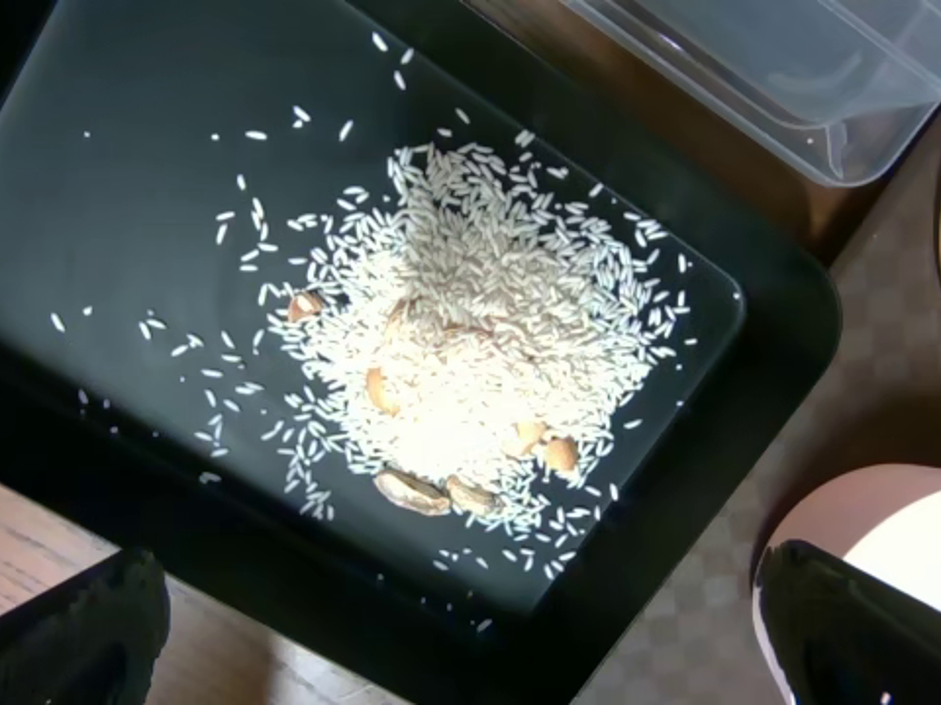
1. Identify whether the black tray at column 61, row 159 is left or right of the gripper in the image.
Left.
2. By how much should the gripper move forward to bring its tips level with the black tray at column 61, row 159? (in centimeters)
Roughly 14.0 centimetres.
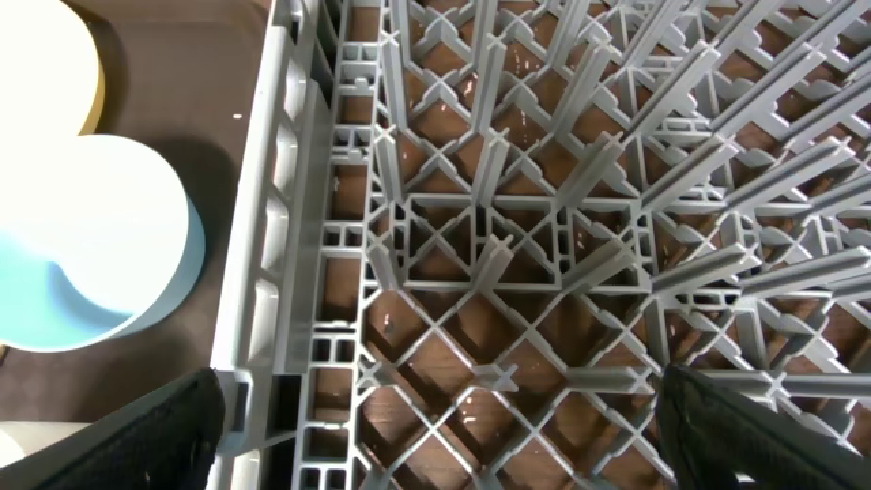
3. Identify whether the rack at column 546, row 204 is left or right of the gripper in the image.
Right.
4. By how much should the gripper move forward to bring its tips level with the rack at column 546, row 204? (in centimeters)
Roughly 18.7 centimetres.
